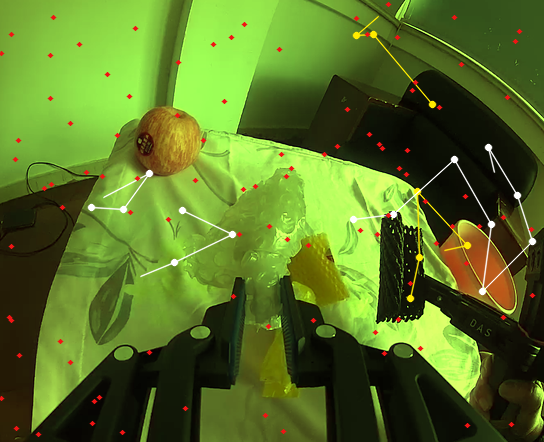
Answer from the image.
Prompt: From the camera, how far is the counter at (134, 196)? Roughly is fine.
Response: It's roughly 24 centimeters from the lens.

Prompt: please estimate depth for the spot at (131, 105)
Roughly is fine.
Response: That's 72 centimeters.

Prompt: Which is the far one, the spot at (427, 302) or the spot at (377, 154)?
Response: The spot at (377, 154), it's more distant.

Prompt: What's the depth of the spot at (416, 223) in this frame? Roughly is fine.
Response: Maybe 39 centimeters.

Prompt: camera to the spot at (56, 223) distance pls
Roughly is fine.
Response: About 64 centimeters.

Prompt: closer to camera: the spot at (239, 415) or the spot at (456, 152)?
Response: It's the spot at (239, 415).

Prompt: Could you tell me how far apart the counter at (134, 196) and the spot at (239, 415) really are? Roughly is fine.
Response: I get 23 centimeters.

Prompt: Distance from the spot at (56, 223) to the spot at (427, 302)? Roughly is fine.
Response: They're about 103 centimeters apart.

